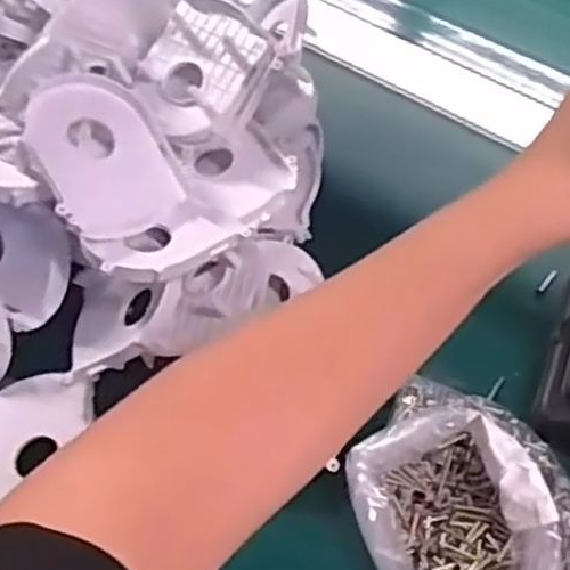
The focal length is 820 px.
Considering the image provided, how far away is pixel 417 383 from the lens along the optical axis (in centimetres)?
44.0

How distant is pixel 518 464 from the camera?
1.244 ft

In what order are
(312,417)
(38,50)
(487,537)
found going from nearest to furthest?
1. (312,417)
2. (487,537)
3. (38,50)

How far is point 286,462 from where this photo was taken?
321 millimetres

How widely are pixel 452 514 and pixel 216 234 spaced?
0.187 metres

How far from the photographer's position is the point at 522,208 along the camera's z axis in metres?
0.331

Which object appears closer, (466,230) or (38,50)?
(466,230)

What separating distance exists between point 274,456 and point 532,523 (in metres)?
0.140

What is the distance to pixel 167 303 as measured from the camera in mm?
414

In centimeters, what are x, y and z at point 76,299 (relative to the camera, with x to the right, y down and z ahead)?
(-11.4, 0.8, 46.7)

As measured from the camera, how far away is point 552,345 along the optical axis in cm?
42.8

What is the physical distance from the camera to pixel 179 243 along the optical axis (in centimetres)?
42.1

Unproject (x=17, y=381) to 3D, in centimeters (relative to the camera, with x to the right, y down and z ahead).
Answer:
(-14.6, 5.3, 46.6)

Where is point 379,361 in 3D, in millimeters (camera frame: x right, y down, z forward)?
(39, 31, 330)

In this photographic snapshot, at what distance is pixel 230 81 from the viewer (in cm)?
45.6

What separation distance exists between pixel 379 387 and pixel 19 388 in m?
0.223

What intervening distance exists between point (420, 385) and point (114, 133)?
20.8 cm

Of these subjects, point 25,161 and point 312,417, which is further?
point 25,161

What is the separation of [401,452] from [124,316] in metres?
0.164

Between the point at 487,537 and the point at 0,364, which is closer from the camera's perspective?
the point at 487,537

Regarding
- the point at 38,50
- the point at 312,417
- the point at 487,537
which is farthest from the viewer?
the point at 38,50

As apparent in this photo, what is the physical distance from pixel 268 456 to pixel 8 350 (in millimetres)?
208

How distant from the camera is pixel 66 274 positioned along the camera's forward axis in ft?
1.462
